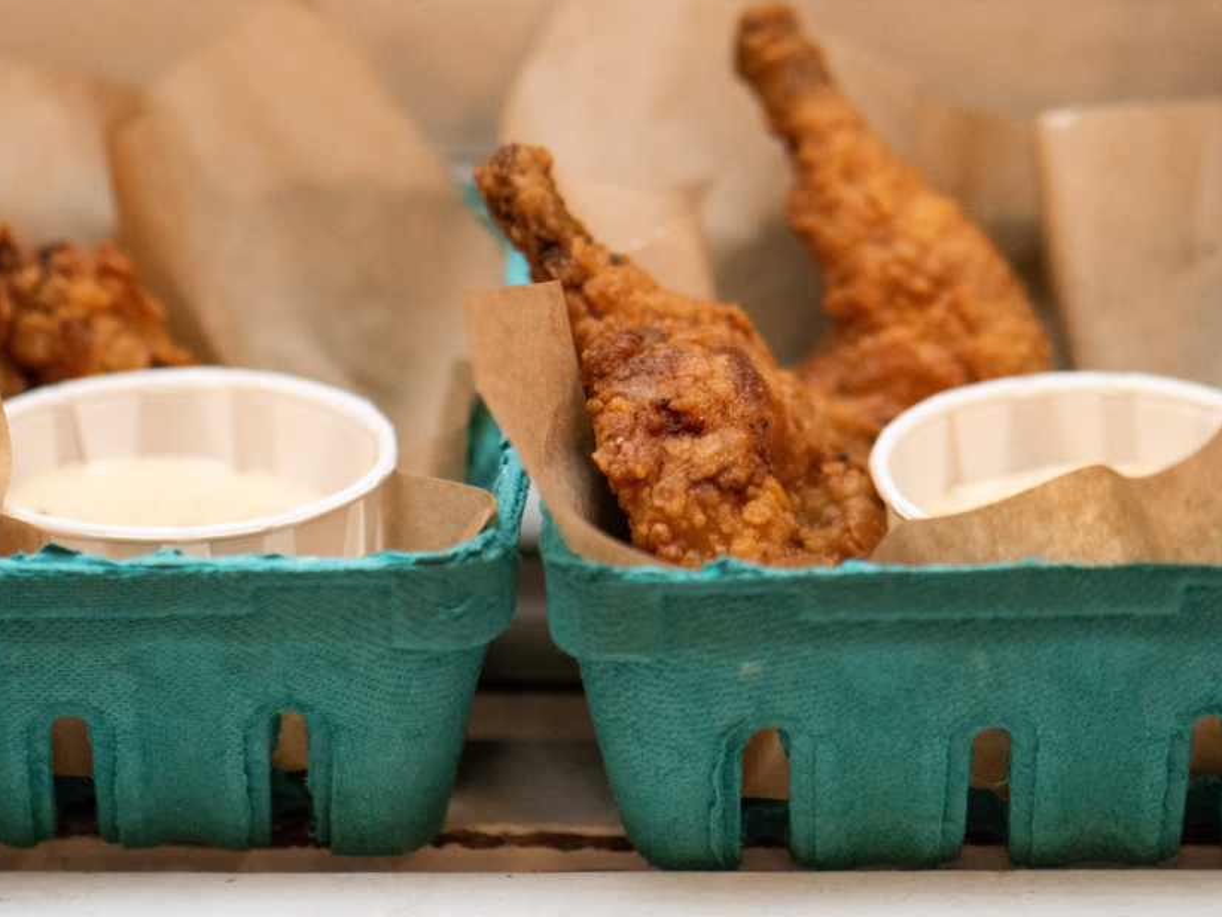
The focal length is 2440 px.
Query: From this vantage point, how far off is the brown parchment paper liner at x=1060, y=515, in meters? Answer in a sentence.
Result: The brown parchment paper liner at x=1060, y=515 is at a depth of 0.350 meters.
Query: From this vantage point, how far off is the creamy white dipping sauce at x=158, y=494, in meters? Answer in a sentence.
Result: The creamy white dipping sauce at x=158, y=494 is at a depth of 0.415 meters.
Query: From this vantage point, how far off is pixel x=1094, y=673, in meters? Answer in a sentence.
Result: Pixel x=1094, y=673 is at a depth of 0.345 meters.
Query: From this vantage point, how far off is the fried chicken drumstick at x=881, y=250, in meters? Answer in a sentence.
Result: The fried chicken drumstick at x=881, y=250 is at a depth of 0.458 meters.
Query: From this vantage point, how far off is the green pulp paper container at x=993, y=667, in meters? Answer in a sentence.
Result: The green pulp paper container at x=993, y=667 is at a depth of 0.344 meters.
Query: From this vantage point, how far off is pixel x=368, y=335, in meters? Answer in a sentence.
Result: Pixel x=368, y=335 is at a depth of 0.478 meters.
